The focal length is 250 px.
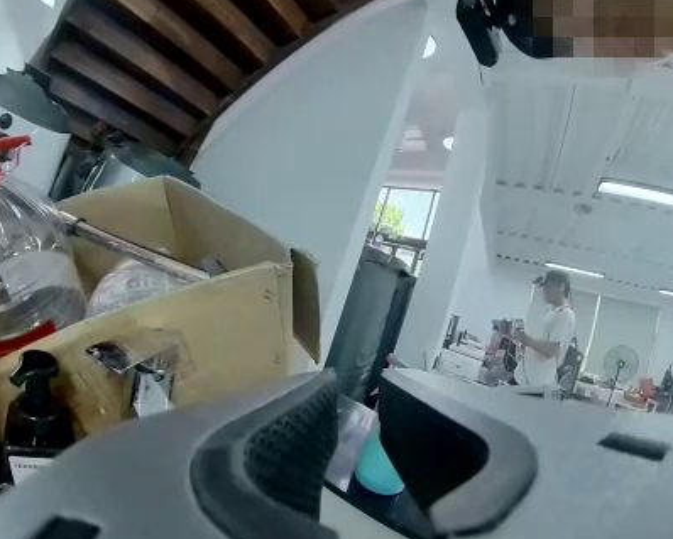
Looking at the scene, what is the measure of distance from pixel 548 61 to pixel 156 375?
2193mm

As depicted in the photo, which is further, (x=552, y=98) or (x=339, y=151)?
(x=552, y=98)

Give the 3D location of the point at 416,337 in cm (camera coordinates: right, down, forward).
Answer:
(47.1, 40.6, 145.1)

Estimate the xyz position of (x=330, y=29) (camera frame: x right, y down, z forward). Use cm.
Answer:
(-5.8, -151.5, 122.5)

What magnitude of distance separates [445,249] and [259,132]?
1.345 meters

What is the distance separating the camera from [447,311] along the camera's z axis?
1.389 meters

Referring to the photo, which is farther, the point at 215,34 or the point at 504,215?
the point at 504,215

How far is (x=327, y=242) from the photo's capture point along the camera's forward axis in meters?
0.914

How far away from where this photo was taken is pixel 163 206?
2.008ft

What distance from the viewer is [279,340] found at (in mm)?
377

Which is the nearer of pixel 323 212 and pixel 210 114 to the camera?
pixel 323 212

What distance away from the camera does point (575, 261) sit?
347.9 cm

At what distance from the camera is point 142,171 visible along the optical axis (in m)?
0.921

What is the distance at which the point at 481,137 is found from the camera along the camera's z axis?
1.479 m

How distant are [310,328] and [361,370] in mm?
954

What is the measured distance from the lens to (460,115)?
1572 mm

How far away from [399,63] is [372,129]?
40.2cm
